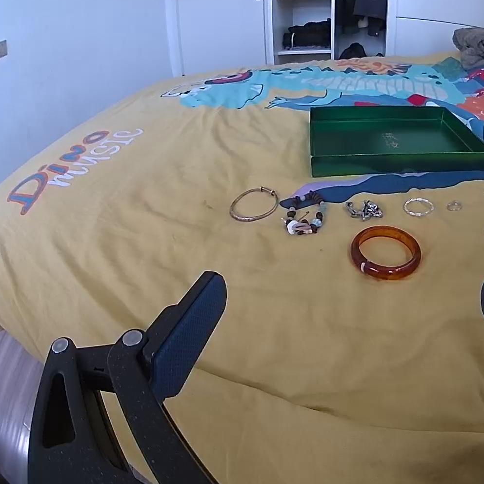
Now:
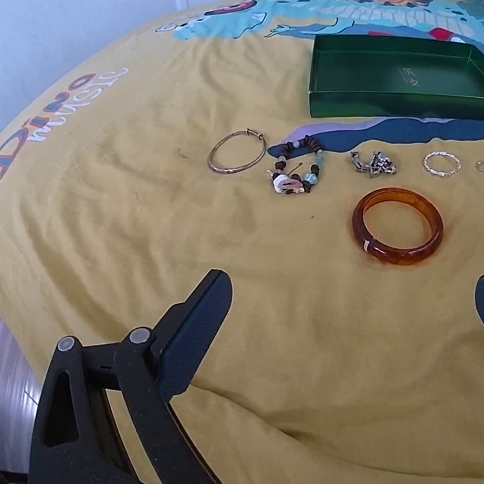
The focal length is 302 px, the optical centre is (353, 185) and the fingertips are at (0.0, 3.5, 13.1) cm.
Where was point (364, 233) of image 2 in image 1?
[360, 258]
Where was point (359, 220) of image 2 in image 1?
[356, 250]
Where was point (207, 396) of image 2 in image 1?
[241, 389]
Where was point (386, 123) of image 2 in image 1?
[373, 179]
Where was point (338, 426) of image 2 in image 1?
[351, 397]
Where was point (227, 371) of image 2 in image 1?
[258, 366]
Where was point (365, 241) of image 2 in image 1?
[361, 264]
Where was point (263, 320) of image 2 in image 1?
[289, 326]
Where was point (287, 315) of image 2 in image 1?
[307, 322]
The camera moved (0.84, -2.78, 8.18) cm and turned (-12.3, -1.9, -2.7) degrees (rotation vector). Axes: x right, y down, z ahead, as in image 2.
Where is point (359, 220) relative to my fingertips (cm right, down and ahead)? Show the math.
In image 1: (356, 250)
Lens distortion: small
With the camera's turn undone = (356, 250) rotated by (12.3, 1.9, 2.7) degrees = (364, 185)
Parallax in y = 185 − 220 = -35 px
Pixels from centre = 185 − 185 = 0 px
Depth = (focal length × move down − pixels from centre × move ahead) / parallax = (302 × (-2.78) − 0 × 8.18) / (-35) = (-839.56 − 0) / (-35) = -839.56 / (-35) = 24.0 cm
Right of the camera = (x − centre x) × depth / focal length = (359 − 353) × 24.0 / 302 = 0.5 cm
Down from the camera = (y − centre y) × depth / focal length = (220 − 185) × 24.0 / 302 = 2.8 cm
From the fingertips = (right, down, depth) − fingertips = (0.5, 2.8, 24.0) − (0.0, 3.5, 13.1) = (0.5, -0.7, 10.9) cm
Between the fingers? no
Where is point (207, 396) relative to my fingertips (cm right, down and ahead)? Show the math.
In image 1: (241, 389)
Lens distortion: too large to triangulate
Depth by eye ≈ 15.0 cm
Right of the camera ≈ -10.0 cm
Down from the camera ≈ 14.5 cm
From the fingertips = (right, down, depth) − fingertips = (-10.0, 14.5, 15.0) − (0.0, 3.5, 13.1) = (-10.0, 11.0, 1.9) cm
Between the fingers? no
